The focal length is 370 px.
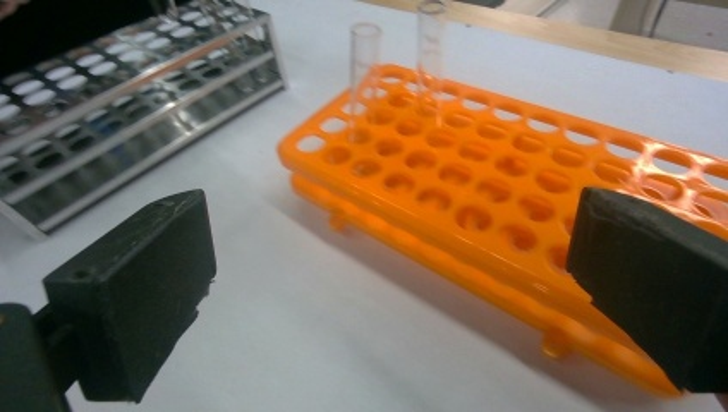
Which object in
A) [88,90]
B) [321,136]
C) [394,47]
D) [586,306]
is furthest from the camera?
[394,47]

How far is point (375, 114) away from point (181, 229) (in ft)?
0.622

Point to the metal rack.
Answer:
(112, 110)

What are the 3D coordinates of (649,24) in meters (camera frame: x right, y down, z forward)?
(0.955, -0.606, 1.229)

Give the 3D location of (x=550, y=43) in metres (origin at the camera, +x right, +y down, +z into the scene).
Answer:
(0.193, -0.168, 0.380)

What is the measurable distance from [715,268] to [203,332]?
21.8 centimetres

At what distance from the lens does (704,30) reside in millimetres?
1650

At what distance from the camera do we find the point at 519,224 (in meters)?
0.177

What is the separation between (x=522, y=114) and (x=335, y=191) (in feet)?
0.417

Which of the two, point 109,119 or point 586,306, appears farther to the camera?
point 109,119

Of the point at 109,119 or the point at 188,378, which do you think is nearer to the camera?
the point at 188,378

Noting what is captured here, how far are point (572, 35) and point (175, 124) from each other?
0.437 meters

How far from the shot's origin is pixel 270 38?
335 mm

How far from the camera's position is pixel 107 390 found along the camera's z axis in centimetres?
6.2

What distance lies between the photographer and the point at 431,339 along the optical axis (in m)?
0.194

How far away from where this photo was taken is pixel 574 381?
174 millimetres

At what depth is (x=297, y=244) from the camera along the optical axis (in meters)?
0.244

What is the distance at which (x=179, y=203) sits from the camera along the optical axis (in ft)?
0.256
